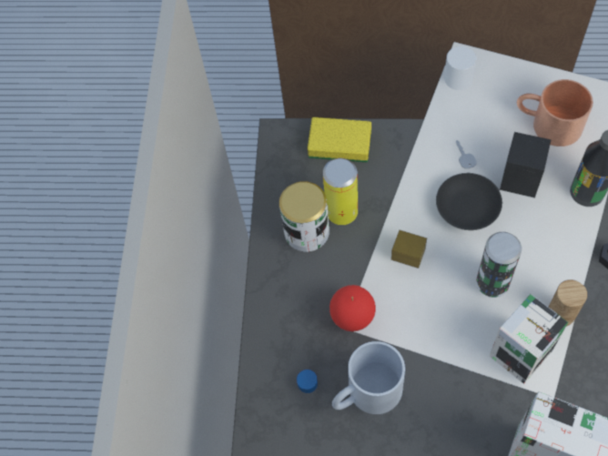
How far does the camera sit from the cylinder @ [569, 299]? 1.30 meters
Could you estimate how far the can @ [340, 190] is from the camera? 1.37 meters
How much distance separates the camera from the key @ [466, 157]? 1.52 meters
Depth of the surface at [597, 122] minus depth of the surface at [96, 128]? -0.92 meters
